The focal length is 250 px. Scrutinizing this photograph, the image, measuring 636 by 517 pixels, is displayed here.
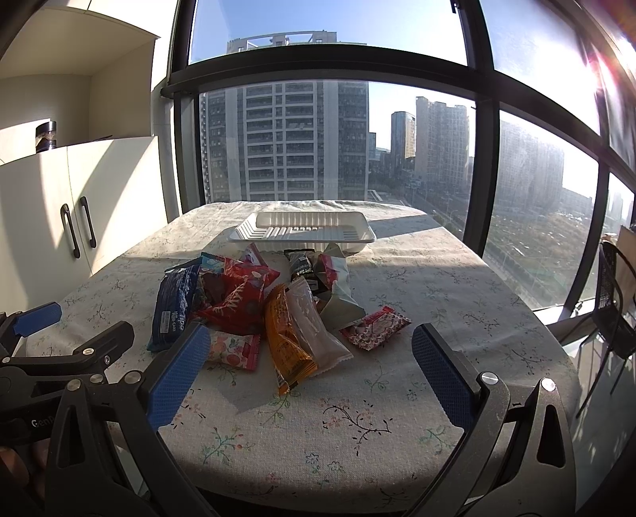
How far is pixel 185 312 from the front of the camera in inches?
9.39

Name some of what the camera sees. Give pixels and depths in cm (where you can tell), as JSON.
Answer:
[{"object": "white plastic tray", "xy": [247, 233]}, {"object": "small pink packet", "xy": [233, 350], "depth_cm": 21.2}, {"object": "red-patterned sachet", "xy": [376, 328], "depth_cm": 24.6}]

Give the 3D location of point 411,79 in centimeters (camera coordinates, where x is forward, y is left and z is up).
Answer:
(60.4, -32.9, 57.7)

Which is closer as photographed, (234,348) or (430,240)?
(234,348)

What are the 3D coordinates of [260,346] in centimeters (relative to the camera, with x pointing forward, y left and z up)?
(23.7, 5.1, -9.2)

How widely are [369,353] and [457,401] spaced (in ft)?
0.566

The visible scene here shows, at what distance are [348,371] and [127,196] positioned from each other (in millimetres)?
726

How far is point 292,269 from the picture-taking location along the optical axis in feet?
1.120

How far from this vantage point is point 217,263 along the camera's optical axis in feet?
1.193

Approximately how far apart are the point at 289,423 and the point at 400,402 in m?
0.092

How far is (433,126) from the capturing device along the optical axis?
0.725 m

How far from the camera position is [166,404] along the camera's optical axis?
0.062 meters

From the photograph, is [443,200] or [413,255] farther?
[443,200]

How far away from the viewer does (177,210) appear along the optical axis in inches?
32.44

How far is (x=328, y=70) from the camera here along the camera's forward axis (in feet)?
2.000

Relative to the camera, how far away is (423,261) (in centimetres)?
41.1

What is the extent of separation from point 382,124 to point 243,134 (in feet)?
1.644

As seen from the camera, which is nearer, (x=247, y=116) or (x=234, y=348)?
(x=234, y=348)
